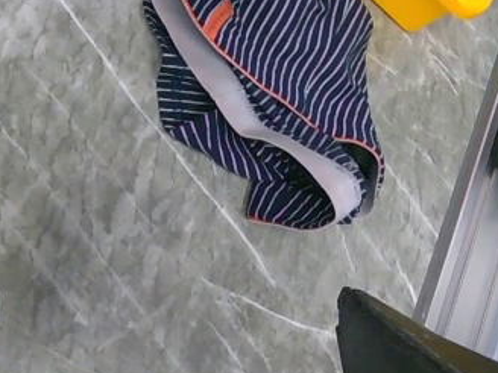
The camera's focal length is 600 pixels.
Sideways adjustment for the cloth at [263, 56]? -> 4.8cm right or so.
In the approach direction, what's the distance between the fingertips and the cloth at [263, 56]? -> 23.2cm or so.
